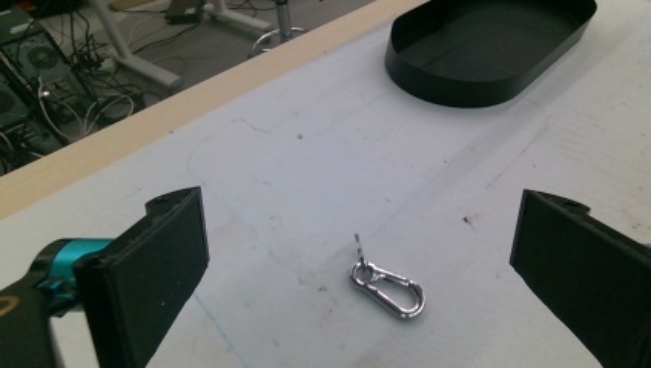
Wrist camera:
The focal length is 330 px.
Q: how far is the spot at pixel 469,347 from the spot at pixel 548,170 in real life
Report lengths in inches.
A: About 6.4 inches, straight-line.
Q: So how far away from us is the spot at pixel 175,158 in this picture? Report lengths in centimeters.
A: I'd estimate 29.2 centimeters.
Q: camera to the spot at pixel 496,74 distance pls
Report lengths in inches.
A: Depth: 14.0 inches.
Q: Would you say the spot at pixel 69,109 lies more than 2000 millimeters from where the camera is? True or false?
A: False.
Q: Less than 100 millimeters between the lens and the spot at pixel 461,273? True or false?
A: False.
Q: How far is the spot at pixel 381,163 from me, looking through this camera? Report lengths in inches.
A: Roughly 11.0 inches from the viewpoint.
